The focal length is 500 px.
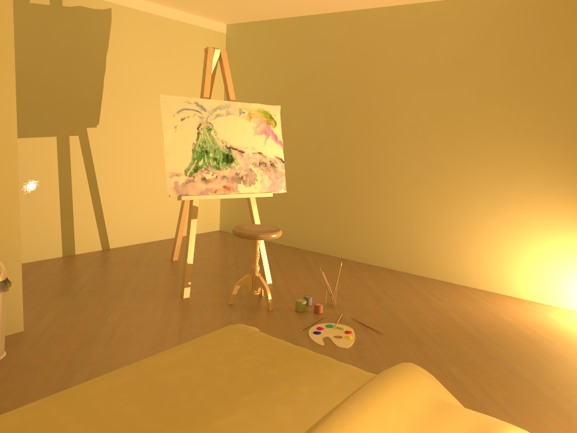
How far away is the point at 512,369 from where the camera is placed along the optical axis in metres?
2.79

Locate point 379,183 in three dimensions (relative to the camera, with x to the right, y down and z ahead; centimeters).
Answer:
(86, -31, 475)

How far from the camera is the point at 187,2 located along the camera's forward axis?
15.8ft

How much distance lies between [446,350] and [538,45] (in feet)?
8.08

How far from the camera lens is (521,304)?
3926mm

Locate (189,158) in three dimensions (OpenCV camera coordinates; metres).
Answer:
(-0.72, -0.42, 3.61)

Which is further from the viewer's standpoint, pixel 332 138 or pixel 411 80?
pixel 332 138

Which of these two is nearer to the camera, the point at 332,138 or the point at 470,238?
the point at 470,238

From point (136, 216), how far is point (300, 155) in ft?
5.91

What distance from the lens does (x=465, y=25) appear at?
13.5 feet

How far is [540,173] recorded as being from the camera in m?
3.90

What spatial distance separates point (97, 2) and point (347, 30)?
2293 mm

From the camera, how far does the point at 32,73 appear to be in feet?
13.4

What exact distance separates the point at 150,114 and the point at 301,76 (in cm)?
158

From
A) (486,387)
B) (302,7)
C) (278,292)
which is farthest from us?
(302,7)

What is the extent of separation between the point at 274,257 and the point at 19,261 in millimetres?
2518

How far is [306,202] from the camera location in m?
5.28

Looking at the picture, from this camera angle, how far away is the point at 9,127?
269 centimetres

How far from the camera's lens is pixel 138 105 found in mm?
4940

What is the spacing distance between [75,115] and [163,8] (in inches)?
57.8

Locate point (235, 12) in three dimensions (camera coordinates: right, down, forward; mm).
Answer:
(-536, -2079, 5085)

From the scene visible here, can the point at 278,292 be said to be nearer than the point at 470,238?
Yes

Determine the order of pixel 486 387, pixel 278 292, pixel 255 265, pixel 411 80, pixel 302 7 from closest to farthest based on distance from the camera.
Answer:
pixel 486 387
pixel 255 265
pixel 278 292
pixel 411 80
pixel 302 7
